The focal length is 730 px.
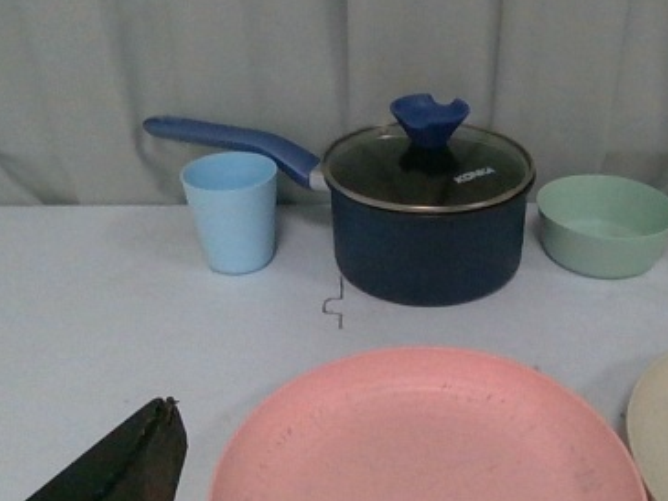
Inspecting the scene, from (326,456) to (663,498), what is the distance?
192 mm

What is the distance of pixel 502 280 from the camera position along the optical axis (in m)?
0.589

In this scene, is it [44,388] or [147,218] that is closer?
[44,388]

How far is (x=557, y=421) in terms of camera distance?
0.436 metres

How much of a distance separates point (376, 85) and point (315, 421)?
0.313 meters

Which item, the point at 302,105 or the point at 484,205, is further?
the point at 302,105

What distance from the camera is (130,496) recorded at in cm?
8.6

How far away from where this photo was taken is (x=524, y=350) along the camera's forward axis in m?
0.526

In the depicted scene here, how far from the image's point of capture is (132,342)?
0.557 meters

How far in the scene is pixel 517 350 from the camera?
526mm

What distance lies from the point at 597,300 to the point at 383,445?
0.236 m

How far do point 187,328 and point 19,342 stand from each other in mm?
123

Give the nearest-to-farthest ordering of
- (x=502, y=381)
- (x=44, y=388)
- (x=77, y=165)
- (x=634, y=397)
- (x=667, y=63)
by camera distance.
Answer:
1. (x=634, y=397)
2. (x=502, y=381)
3. (x=44, y=388)
4. (x=667, y=63)
5. (x=77, y=165)

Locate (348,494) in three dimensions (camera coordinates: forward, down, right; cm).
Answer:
(41.3, 13.8, 0.9)

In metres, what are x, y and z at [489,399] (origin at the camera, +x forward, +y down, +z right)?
(0.467, 0.097, 0.101)

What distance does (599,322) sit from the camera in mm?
548

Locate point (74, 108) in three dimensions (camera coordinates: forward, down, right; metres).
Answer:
(0.665, -0.125, -0.228)

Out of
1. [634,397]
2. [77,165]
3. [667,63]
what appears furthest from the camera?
[77,165]

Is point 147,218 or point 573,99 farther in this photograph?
point 147,218

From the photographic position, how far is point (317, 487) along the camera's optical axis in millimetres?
420

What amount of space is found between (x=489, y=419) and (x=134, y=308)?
298 mm

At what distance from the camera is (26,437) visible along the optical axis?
477 mm

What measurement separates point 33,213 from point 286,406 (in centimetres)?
42.6
